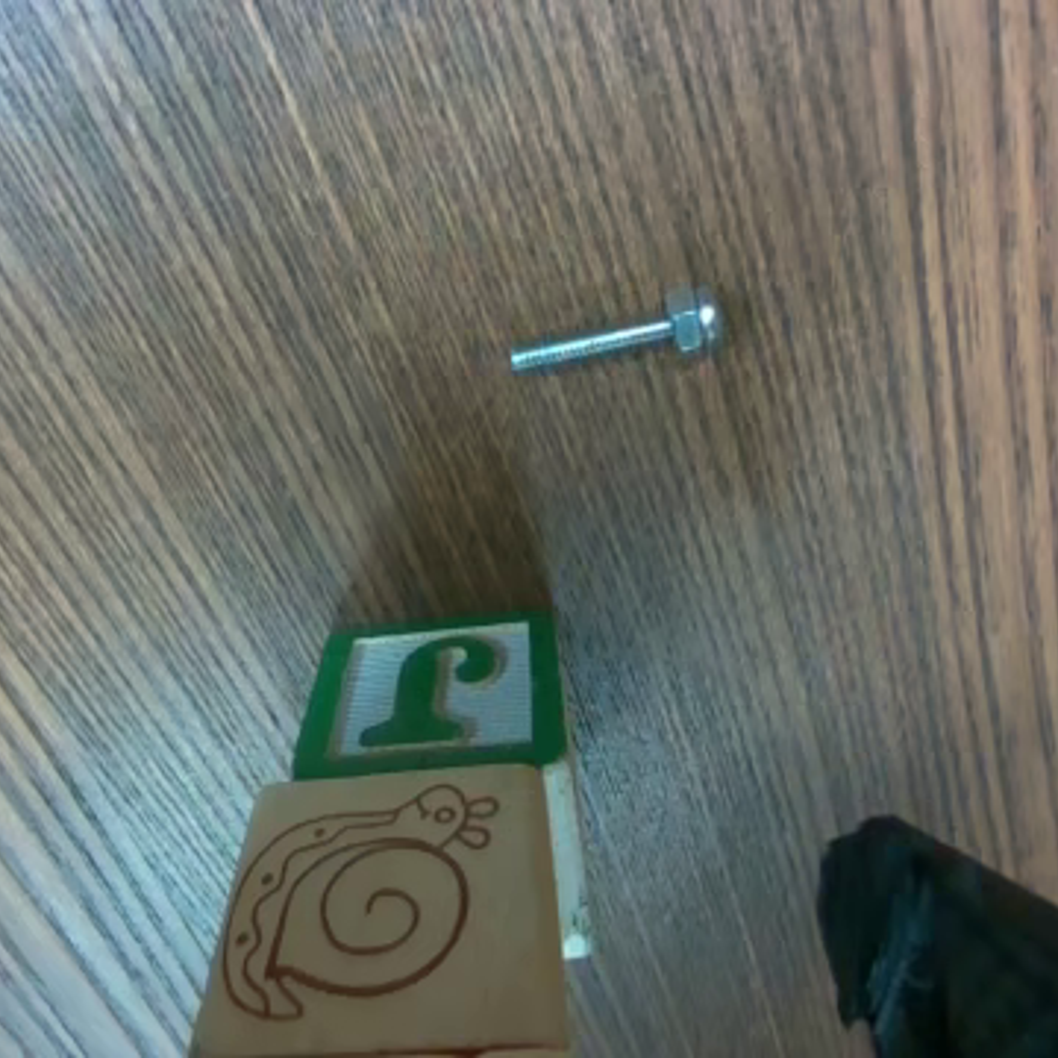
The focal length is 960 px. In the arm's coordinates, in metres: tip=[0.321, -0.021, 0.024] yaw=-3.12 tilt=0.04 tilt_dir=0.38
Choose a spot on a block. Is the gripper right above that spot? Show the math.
Block: pixel (389, 953)
Spot straight below the gripper: (423, 658)
Offset right in the image: about -0.001 m
Offset up in the image: about 0.007 m (measured in the arm's xy plane; from this camera angle, the point appears below the landing spot)
Image right, in the arm's axes = (cos(yaw), sin(yaw)) = (cos(-3.12), sin(-3.12)) = (-1.000, -0.022)
Image up, in the arm's axes = (-sin(yaw), cos(yaw)) = (0.022, -1.000)
Move = offset right * image right + offset up * image up = -0.001 * (-1.000, -0.022) + 0.007 * (0.022, -1.000) = (0.001, -0.007) m
Goal = tip + move = (0.321, -0.021) + (0.001, -0.007) = (0.322, -0.028) m
Length of the move = sqrt(0.001^2 + (-0.007)^2) = 0.007 m
Lined up (within 0.02 m)? 0.007 < 0.02, so yes
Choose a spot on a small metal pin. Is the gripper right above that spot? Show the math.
Small metal pin: pixel (689, 327)
Spot straight below the gripper: (423, 658)
Offset right in the image: about 0.027 m
Offset up in the image: about 0.047 m
Image right, in the arm's axes = (cos(yaw), sin(yaw)) = (cos(-3.12), sin(-3.12)) = (-1.000, -0.022)
Image up, in the arm's axes = (-sin(yaw), cos(yaw)) = (0.022, -1.000)
Move = offset right * image right + offset up * image up = 0.027 * (-1.000, -0.022) + 0.047 * (0.022, -1.000) = (-0.026, -0.048) m
Goal = tip + move = (0.321, -0.021) + (-0.026, -0.048) = (0.295, -0.069) m
Length of the move = sqrt((-0.026)^2 + (-0.048)^2) = 0.055 m
Lined up (within 0.02 m)? 0.055 >= 0.02, so no
